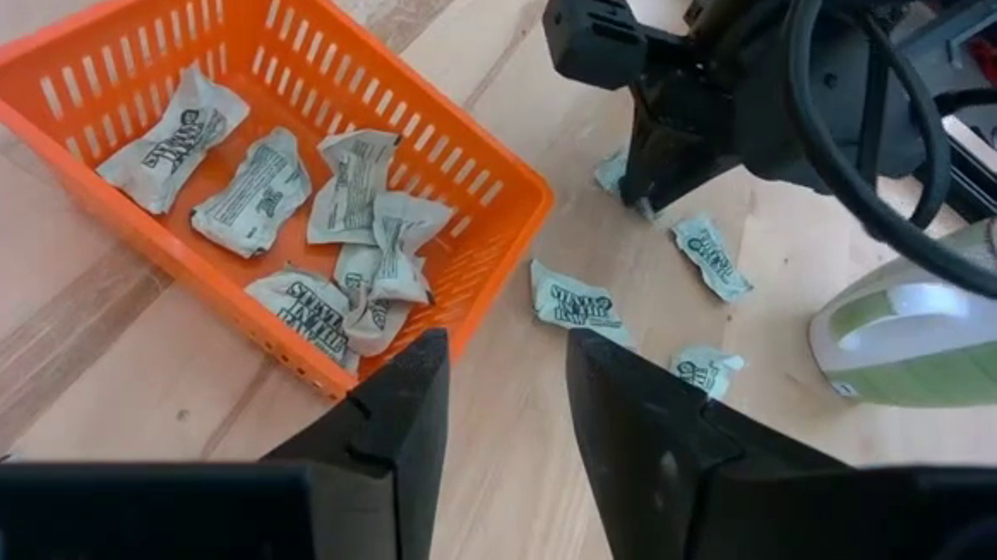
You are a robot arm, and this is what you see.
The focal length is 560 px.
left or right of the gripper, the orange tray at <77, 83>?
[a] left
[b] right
a
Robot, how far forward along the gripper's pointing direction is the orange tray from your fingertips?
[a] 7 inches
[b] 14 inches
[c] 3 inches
c
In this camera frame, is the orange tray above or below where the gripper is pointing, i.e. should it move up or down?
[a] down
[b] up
b
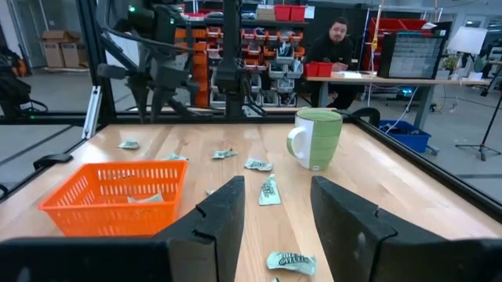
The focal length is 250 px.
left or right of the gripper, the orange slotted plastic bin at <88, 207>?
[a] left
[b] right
a
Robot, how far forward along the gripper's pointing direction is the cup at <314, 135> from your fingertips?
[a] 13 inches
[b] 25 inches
a
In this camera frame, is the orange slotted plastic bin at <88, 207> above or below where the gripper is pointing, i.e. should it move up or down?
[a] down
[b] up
a
